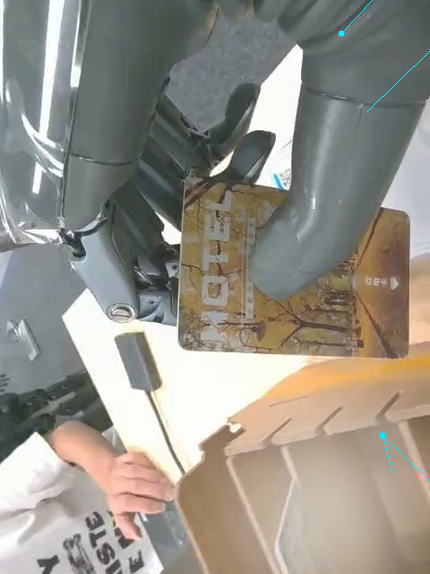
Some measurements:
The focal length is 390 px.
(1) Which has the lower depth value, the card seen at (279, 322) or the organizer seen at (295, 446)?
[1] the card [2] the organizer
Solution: [1] the card
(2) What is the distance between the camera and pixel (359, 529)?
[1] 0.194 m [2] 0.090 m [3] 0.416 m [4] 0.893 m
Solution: [1] 0.194 m
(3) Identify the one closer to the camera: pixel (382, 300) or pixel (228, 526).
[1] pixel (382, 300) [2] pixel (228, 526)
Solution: [1] pixel (382, 300)
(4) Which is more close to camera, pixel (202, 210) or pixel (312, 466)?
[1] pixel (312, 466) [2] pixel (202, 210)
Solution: [2] pixel (202, 210)
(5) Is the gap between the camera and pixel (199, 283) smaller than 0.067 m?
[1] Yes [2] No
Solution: [2] No
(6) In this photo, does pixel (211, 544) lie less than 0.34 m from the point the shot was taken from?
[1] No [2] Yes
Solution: [2] Yes
